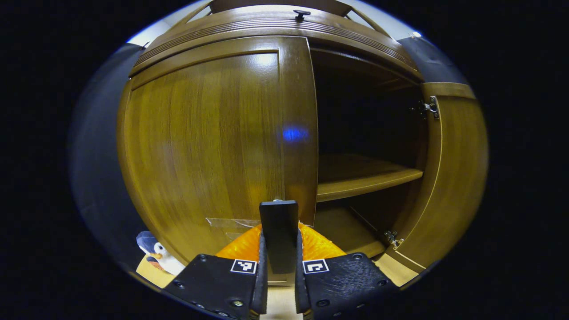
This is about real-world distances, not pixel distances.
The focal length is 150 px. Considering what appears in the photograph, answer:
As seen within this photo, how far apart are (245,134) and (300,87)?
0.07m

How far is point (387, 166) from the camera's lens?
0.23 metres

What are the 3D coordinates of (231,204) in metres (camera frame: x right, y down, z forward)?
(-0.057, 0.052, 0.143)

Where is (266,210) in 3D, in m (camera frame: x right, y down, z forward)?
(-0.013, 0.043, 0.106)

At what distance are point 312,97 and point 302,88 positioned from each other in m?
0.01

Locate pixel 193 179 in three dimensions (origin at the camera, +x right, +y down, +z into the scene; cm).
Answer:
(-9.7, 2.1, 13.0)

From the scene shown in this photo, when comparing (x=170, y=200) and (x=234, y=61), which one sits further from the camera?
(x=170, y=200)

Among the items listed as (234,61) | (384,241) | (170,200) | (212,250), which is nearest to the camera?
(234,61)

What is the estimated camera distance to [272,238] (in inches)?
4.24

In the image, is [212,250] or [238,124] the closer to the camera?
[238,124]

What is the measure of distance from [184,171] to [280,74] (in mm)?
150

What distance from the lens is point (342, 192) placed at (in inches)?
5.85

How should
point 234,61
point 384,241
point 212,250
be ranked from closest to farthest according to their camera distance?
1. point 234,61
2. point 212,250
3. point 384,241

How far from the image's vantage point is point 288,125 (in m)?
0.12

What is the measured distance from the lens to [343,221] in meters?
0.43

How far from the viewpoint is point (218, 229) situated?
15.1 cm

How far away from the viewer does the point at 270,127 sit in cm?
12.6

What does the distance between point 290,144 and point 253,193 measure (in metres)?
0.07

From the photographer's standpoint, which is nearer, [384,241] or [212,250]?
[212,250]

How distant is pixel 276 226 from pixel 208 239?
129 mm

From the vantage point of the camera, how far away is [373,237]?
1.047ft

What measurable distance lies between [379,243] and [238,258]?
0.43 m

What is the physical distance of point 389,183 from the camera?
0.16 meters
